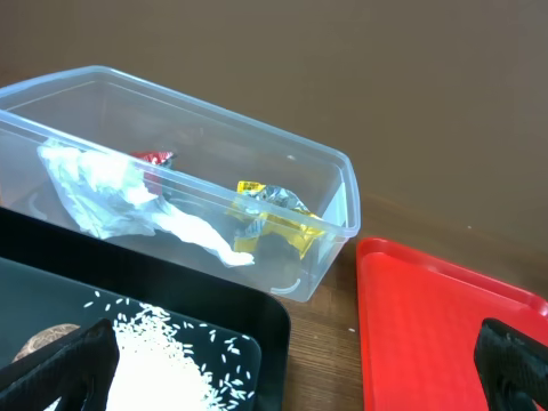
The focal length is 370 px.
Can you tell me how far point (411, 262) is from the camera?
18.49 inches

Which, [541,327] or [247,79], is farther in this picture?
[247,79]

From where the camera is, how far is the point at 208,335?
290 mm

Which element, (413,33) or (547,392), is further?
(413,33)

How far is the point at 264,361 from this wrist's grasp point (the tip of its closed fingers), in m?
0.20

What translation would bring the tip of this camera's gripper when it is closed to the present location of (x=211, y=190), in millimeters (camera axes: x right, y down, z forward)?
(-54, -46, 197)

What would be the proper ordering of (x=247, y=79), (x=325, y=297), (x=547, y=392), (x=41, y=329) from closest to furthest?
(x=547, y=392) → (x=41, y=329) → (x=325, y=297) → (x=247, y=79)

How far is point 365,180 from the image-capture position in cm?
62.9

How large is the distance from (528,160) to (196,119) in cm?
52.7

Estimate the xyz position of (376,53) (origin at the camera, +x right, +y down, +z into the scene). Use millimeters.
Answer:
(150, -223, 532)

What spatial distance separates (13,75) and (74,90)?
272 mm

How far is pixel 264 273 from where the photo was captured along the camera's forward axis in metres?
0.34

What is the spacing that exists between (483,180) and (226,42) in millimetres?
473

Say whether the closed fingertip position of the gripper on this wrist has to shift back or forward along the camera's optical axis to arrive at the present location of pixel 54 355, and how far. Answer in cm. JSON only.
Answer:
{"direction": "back", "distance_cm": 2.0}

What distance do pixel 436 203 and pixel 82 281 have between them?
0.55 metres

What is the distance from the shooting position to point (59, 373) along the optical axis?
2.98 inches

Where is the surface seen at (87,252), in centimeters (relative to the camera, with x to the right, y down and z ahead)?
(-14.0, 3.6, 28.7)

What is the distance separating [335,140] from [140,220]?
0.37 meters

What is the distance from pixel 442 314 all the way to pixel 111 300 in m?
0.34

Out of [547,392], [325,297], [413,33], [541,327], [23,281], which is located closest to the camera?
[547,392]

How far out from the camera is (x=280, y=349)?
267 millimetres

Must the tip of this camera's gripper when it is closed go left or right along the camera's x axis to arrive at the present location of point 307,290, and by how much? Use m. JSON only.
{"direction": "right", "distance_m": 0.026}

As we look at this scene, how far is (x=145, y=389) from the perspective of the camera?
24.0 centimetres

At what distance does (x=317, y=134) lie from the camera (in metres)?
0.60

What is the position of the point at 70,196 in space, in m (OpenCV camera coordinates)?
(-0.174, -0.007, 0.327)

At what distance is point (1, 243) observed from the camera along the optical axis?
29.2cm

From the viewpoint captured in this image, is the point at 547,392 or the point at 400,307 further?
the point at 400,307
